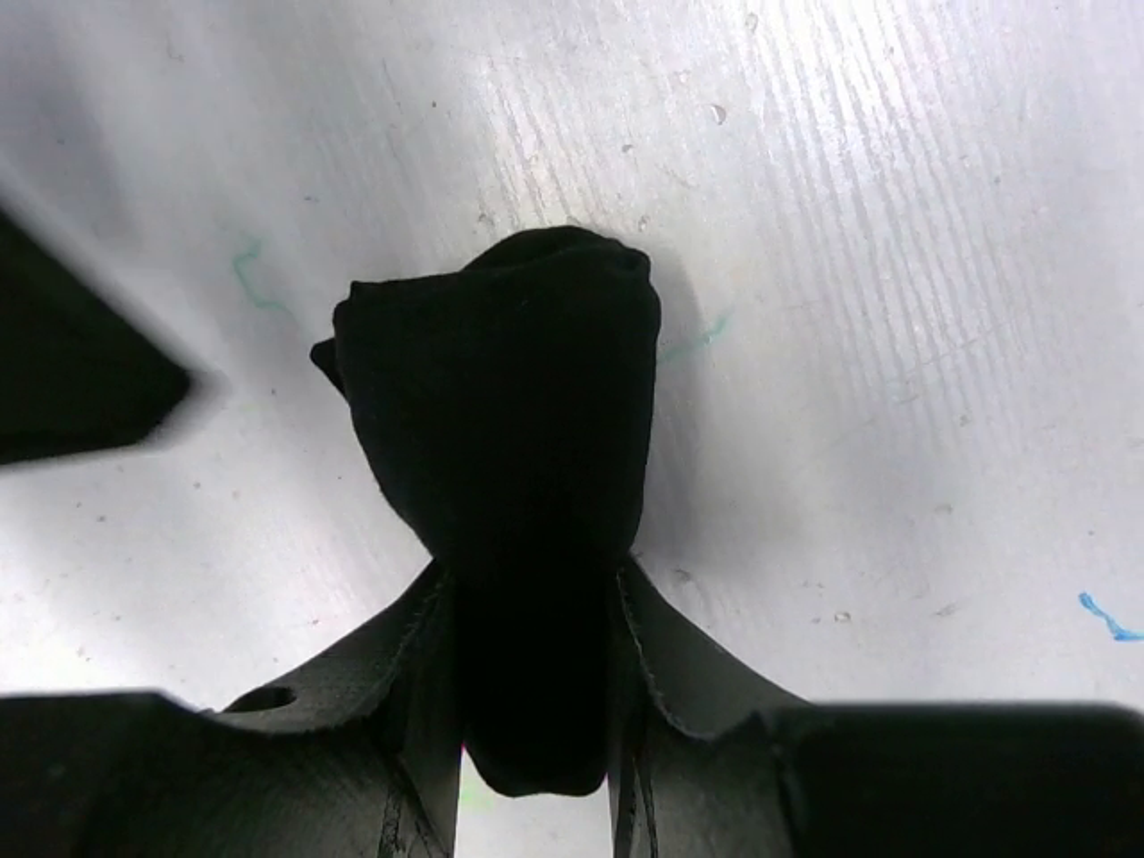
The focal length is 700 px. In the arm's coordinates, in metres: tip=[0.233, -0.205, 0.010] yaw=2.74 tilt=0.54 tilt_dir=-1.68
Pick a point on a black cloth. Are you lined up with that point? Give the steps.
Black cloth: pixel (494, 379)
Where the gripper would land: (545, 549)
Gap right in the image ≈ -0.003 m
Gap up in the image ≈ 0.042 m
Image right, in the arm's axes = (cos(yaw), sin(yaw)) = (cos(2.74), sin(2.74)) = (-0.920, 0.391)
Image up, in the arm's axes = (-sin(yaw), cos(yaw)) = (-0.391, -0.920)
Move = gap right × image right + gap up × image up = -0.003 × (-0.920, 0.391) + 0.042 × (-0.391, -0.920) = (-0.014, -0.040) m
New position = tip + move = (0.233, -0.205) + (-0.014, -0.040) = (0.219, -0.245) m
Length of the move = √((-0.014)² + (-0.040)²) = 0.042 m
Lined up (within 0.02 m)? 0.042 ≥ 0.02, so no
